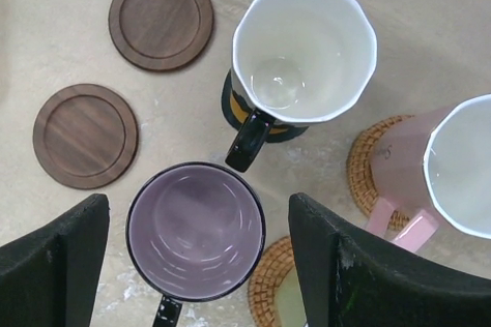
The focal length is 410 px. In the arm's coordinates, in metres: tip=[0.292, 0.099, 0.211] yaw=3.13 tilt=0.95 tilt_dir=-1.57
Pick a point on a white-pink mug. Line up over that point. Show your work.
White-pink mug: pixel (474, 168)
Going straight down, the gripper lands at: (203, 191)
Error right in the picture ~ 0.197 m
Error up in the picture ~ 0.015 m
Picture right, in the arm's axes = (cos(yaw), sin(yaw)) = (cos(3.13), sin(3.13)) = (-1.000, 0.012)
Picture up, in the arm's axes = (-sin(yaw), cos(yaw)) = (-0.012, -1.000)
Move = error right * picture right + error up * picture up = 0.197 * (-1.000, 0.012) + 0.015 * (-0.012, -1.000) = (-0.197, -0.013) m
Target = tip + move = (0.292, 0.099) + (-0.197, -0.013) = (0.095, 0.086) m
Length of the move = sqrt((-0.197)**2 + (-0.013)**2) = 0.197 m
Already lined up (within 0.02 m)? 0.197 >= 0.02, so no
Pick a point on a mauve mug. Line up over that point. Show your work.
Mauve mug: pixel (195, 230)
Going straight down, the gripper lands at: (203, 191)
Error right in the picture ~ -0.007 m
Error up in the picture ~ -0.028 m
Picture right, in the arm's axes = (cos(yaw), sin(yaw)) = (cos(3.13), sin(3.13)) = (-1.000, 0.012)
Picture up, in the arm's axes = (-sin(yaw), cos(yaw)) = (-0.012, -1.000)
Move = error right * picture right + error up * picture up = -0.007 * (-1.000, 0.012) + (-0.028) * (-0.012, -1.000) = (0.007, 0.028) m
Target = tip + move = (0.292, 0.099) + (0.007, 0.028) = (0.299, 0.127) m
Length of the move = sqrt(0.007**2 + 0.028**2) = 0.029 m
Already lined up (within 0.02 m)? 0.029 >= 0.02, so no
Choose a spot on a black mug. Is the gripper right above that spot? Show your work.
Black mug: pixel (304, 51)
Going straight down, the gripper lands at: (203, 191)
Error right in the picture ~ 0.077 m
Error up in the picture ~ 0.105 m
Picture right, in the arm's axes = (cos(yaw), sin(yaw)) = (cos(3.13), sin(3.13)) = (-1.000, 0.012)
Picture up, in the arm's axes = (-sin(yaw), cos(yaw)) = (-0.012, -1.000)
Move = error right * picture right + error up * picture up = 0.077 * (-1.000, 0.012) + 0.105 * (-0.012, -1.000) = (-0.078, -0.104) m
Target = tip + move = (0.292, 0.099) + (-0.078, -0.104) = (0.214, -0.005) m
Length of the move = sqrt((-0.078)**2 + (-0.104)**2) = 0.130 m
Lined up (within 0.02 m)? 0.130 >= 0.02, so no
